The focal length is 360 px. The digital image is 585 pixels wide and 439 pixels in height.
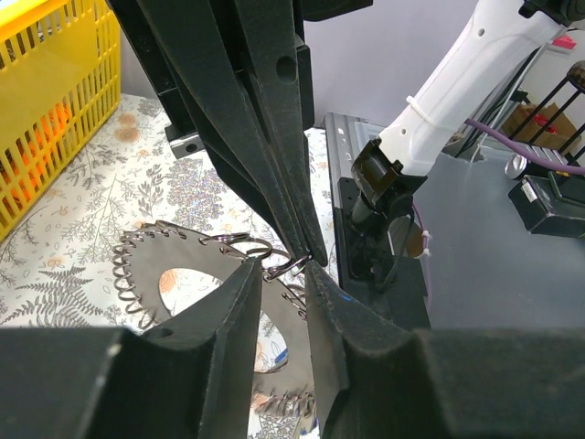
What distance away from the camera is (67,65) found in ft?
1.42

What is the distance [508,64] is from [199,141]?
0.32 m

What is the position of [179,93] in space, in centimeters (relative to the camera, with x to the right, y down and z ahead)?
(-4.6, -5.6, 15.4)

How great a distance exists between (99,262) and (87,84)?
0.25 meters

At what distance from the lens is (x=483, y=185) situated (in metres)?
0.70

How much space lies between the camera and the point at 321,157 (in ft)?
2.14

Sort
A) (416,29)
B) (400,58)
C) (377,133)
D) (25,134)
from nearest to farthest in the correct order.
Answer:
(25,134) → (416,29) → (400,58) → (377,133)

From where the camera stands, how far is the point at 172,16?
0.11m

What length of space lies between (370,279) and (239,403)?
0.43 metres

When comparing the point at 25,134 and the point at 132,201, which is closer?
the point at 25,134

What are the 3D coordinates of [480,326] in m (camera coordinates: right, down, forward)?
(0.271, 0.145, 0.494)

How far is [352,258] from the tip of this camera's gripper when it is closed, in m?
0.38

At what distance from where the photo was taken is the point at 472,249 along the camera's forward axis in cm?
58.6

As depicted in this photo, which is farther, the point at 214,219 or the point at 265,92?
the point at 214,219

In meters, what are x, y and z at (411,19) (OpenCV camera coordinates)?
(0.214, -0.344, 0.601)

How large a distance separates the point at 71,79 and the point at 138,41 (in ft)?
1.32

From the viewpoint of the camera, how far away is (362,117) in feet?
2.47

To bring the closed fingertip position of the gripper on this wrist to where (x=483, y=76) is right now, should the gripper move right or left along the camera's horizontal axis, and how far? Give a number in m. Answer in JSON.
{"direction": "right", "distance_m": 0.197}

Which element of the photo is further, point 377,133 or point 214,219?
point 377,133

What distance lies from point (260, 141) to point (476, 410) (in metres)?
0.12

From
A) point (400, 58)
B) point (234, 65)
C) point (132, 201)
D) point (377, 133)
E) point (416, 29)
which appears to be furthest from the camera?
point (377, 133)

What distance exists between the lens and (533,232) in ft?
2.11

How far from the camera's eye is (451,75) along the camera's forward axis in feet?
1.20

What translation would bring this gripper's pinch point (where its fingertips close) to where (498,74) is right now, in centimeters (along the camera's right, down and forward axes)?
(21.2, -16.4, 20.0)

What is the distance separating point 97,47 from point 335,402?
56.8 cm

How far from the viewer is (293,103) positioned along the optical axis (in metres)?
0.14

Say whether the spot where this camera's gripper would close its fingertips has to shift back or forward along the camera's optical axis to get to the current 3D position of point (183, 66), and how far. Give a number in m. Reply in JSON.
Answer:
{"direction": "back", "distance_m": 0.027}
